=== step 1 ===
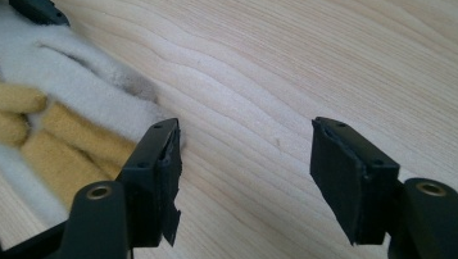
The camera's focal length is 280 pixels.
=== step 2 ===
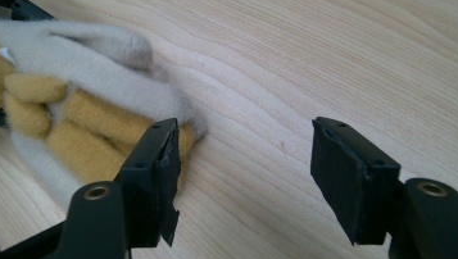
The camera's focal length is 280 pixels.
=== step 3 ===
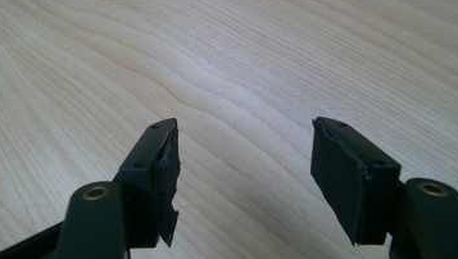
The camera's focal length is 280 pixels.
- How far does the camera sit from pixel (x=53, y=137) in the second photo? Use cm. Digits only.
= 14.4
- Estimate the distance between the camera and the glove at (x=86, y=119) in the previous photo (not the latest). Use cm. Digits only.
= 14.2
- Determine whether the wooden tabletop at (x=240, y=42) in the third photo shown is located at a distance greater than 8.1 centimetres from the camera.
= yes
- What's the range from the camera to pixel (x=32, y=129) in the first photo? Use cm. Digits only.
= 15.2
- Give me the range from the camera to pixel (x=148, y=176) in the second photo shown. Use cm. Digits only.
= 6.9
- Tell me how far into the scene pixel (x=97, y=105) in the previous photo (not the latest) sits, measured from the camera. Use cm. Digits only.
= 14.2
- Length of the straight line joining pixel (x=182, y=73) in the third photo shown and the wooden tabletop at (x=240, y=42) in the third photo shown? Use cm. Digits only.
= 4.5
